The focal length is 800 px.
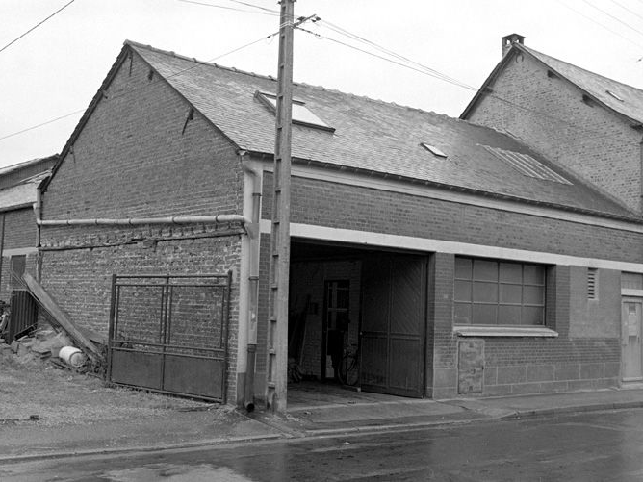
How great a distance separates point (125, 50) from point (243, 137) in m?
5.50

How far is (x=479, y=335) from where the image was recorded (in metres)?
17.9

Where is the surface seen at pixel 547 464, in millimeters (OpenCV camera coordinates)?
(2898, 2868, 10327)

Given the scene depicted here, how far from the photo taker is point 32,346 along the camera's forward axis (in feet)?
61.0

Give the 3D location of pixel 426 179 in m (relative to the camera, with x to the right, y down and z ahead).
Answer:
(2.20, -1.29, 16.77)

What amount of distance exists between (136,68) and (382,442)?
10.6 metres

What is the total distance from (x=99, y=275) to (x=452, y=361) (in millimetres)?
8263

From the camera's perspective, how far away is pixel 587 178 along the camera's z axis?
946 inches

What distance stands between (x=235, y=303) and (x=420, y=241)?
464cm

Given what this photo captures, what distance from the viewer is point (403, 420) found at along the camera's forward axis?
14338 millimetres

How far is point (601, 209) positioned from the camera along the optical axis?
21.3 m

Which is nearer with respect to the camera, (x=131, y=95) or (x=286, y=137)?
(x=286, y=137)

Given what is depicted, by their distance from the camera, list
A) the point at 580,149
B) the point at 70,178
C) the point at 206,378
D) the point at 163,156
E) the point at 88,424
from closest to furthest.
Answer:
the point at 88,424
the point at 206,378
the point at 163,156
the point at 70,178
the point at 580,149

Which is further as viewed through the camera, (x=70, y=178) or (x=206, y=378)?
(x=70, y=178)

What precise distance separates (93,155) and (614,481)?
1448 cm

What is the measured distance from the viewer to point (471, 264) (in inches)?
720

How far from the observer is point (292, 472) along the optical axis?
9.42m

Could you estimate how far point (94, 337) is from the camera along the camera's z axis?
58.8 feet

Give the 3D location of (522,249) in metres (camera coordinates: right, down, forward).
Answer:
(4.72, 0.20, 18.91)

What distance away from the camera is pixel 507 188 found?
1911 centimetres

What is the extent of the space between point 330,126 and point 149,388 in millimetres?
6881

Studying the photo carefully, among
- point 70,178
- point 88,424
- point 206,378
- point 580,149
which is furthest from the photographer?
point 580,149

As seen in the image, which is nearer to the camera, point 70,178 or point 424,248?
point 424,248
